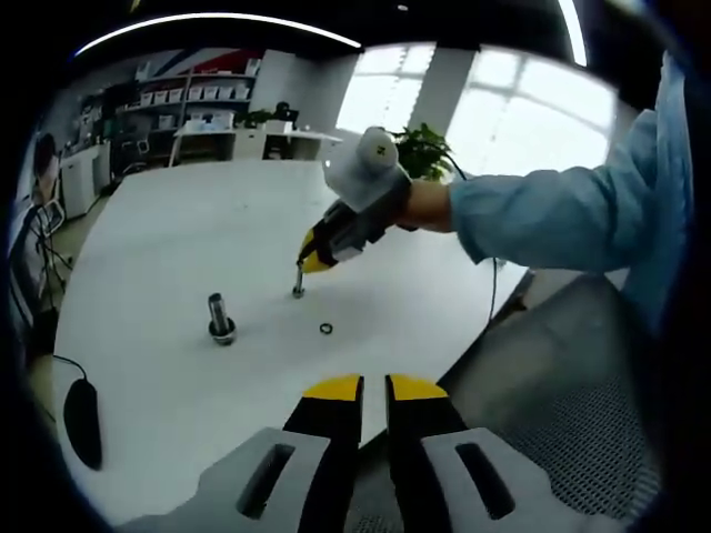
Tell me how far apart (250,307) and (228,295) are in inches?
1.69

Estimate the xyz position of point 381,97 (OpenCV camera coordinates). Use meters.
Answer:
(0.181, -2.614, 2.858)

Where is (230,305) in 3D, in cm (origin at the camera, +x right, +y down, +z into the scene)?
(-20.0, 5.2, 29.3)

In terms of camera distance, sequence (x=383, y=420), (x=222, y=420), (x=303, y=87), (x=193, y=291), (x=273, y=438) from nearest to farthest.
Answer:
1. (x=273, y=438)
2. (x=222, y=420)
3. (x=383, y=420)
4. (x=193, y=291)
5. (x=303, y=87)

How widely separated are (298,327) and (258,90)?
5262mm

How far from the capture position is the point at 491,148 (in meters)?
1.96

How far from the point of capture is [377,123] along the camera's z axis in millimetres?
3035

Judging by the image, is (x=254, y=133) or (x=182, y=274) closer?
(x=182, y=274)

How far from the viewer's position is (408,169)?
0.90 meters

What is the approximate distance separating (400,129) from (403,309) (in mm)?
3118

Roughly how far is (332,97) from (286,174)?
4.00 metres

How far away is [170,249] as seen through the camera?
333 millimetres

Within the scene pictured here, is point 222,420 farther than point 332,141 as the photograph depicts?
No

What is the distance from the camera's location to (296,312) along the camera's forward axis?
326mm

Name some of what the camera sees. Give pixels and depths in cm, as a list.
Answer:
- thin threaded stud (298,282): 33.7 cm

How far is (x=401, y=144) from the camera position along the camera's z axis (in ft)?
3.01

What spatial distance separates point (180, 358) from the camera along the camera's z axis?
20.0cm

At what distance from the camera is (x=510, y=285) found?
24.28 inches
